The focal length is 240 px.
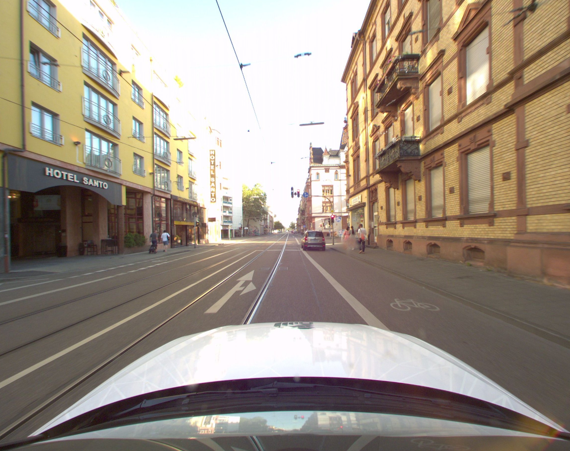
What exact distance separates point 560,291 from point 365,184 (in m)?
14.6

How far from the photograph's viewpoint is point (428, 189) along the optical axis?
10.6 meters

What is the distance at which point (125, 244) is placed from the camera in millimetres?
17580

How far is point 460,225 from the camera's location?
27.9ft

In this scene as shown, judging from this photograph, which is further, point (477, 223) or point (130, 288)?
point (477, 223)

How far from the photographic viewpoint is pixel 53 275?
845 centimetres

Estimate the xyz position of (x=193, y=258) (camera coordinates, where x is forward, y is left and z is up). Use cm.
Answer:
(1374, 516, -187)

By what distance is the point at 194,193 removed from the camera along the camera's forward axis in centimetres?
2942

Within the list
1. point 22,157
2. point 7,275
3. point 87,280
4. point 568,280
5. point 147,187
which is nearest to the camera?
point 568,280

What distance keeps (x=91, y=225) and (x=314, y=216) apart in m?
45.6

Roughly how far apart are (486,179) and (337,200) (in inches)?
2010

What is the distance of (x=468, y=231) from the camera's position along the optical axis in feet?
26.6

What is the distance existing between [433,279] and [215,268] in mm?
7548

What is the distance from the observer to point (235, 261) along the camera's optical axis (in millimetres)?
11934

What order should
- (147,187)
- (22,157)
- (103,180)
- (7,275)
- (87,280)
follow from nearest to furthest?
(87,280) → (7,275) → (22,157) → (103,180) → (147,187)

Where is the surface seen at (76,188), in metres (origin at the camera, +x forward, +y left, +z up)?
(18.01, 15.20, 2.65)

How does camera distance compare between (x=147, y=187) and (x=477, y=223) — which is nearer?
(x=477, y=223)

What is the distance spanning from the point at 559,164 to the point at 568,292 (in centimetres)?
277

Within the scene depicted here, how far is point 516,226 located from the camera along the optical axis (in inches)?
245

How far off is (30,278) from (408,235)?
15.4 meters

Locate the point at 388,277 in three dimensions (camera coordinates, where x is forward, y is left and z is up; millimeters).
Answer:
(7782, -3416, -1684)

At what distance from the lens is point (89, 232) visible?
19031mm
